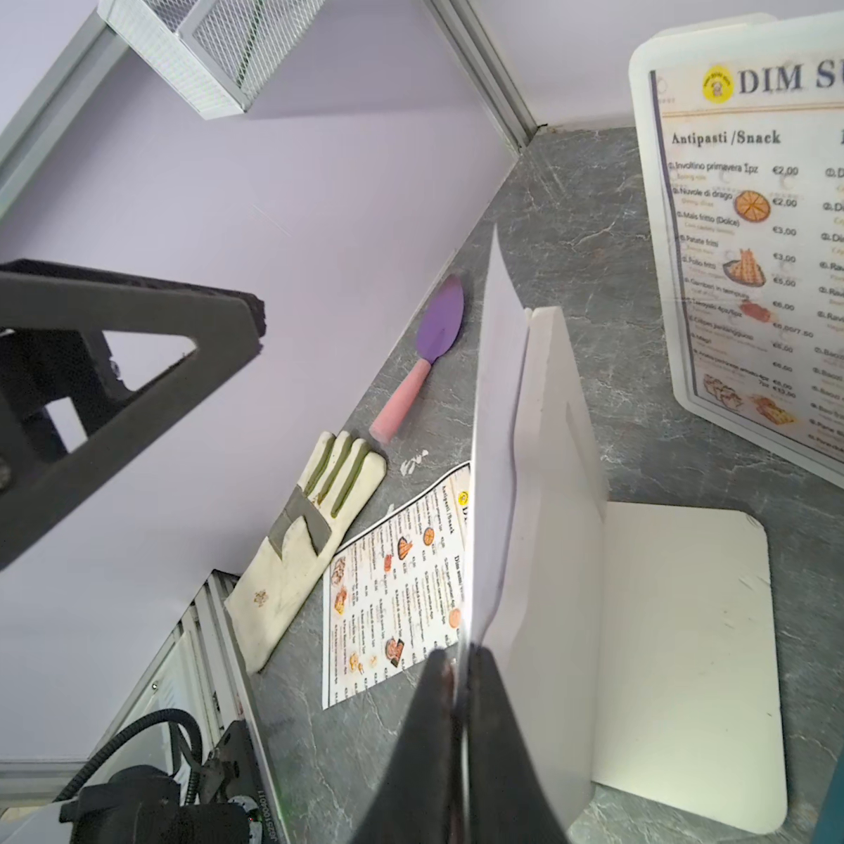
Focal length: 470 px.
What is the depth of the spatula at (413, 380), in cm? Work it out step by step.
True size ≈ 20.7 cm
Opposite edges: (383, 445), (460, 281)
Size in pixels = √((460 - 383)² + (445 - 281)²) = 181 px
Depth = focal length · true size / size in pixels = 470 · 20.7 / 181 = 53.8 cm
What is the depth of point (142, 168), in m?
0.462
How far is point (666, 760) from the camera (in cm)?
25.7
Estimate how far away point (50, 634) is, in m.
0.554
